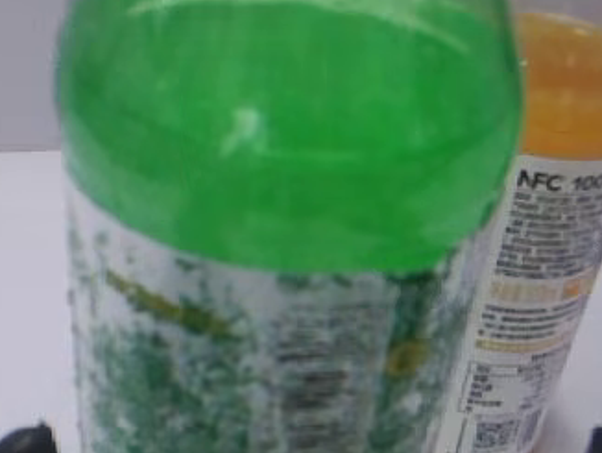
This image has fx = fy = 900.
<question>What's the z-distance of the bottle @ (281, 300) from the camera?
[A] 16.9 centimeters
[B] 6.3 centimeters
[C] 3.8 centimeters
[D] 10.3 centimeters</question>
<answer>D</answer>
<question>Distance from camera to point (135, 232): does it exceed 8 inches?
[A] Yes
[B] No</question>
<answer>B</answer>
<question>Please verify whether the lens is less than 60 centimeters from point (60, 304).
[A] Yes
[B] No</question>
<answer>A</answer>
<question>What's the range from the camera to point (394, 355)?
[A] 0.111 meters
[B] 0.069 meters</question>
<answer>A</answer>
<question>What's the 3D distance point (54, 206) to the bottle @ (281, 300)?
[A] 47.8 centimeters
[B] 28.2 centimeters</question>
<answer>B</answer>
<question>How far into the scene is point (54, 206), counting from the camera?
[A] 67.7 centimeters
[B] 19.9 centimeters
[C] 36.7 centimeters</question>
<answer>C</answer>
